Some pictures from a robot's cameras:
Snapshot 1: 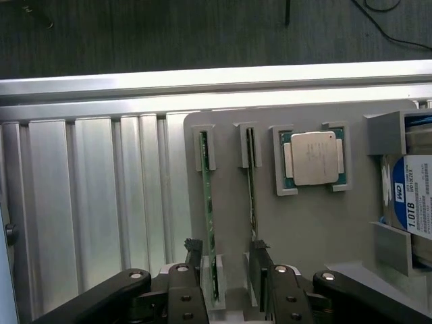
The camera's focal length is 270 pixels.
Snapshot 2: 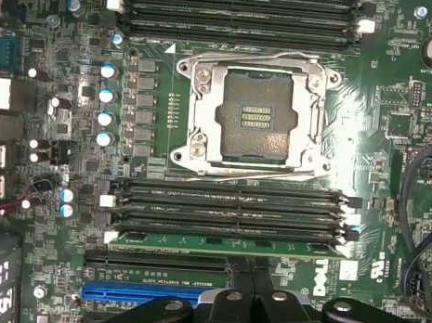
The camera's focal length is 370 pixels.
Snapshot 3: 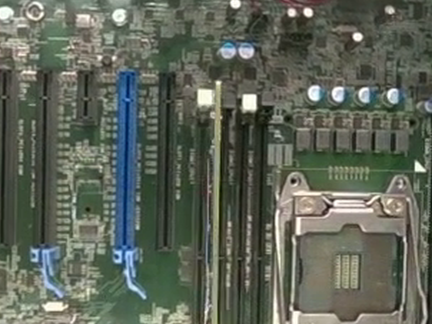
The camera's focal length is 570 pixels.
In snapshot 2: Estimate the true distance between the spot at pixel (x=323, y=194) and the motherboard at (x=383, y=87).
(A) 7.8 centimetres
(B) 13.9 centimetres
A
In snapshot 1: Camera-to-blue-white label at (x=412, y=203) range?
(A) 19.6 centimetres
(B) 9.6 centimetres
A
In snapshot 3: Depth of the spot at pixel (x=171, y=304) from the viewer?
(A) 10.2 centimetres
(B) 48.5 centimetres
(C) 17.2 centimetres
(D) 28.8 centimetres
D
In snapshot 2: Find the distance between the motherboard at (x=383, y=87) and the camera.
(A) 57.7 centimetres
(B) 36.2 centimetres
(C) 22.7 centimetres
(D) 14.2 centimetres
C
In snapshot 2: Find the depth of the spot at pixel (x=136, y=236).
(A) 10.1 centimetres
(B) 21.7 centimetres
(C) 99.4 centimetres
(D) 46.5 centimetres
B
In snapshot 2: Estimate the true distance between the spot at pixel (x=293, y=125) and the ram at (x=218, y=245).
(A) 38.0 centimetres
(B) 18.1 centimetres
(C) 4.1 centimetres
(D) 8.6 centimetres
D
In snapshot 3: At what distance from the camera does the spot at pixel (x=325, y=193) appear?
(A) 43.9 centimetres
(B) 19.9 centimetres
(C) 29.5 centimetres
C
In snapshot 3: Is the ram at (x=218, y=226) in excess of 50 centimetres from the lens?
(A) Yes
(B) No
B
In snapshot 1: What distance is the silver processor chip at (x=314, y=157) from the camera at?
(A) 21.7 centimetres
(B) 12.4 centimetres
A
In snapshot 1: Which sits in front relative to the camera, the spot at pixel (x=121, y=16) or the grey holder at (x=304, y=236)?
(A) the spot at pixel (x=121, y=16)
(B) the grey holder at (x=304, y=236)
B
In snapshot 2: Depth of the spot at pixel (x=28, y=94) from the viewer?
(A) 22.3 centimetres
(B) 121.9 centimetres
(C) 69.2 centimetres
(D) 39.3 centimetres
A
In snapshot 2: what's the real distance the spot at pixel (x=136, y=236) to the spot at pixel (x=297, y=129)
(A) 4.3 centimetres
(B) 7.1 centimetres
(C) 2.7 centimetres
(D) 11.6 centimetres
D
